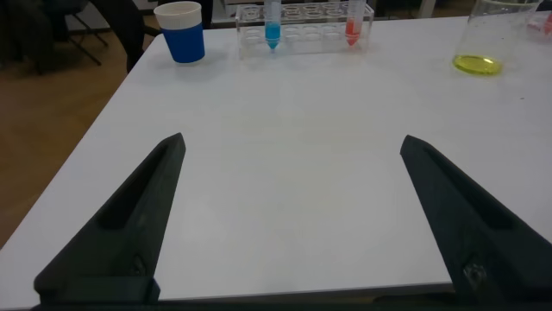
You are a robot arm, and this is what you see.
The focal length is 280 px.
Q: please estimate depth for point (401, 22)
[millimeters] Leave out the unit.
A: 616
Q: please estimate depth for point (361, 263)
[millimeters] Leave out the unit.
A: 229
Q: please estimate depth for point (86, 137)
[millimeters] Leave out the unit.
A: 366
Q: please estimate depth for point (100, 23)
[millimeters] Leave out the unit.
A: 2694
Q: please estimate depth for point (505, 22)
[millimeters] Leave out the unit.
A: 384
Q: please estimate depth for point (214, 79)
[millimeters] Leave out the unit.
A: 464
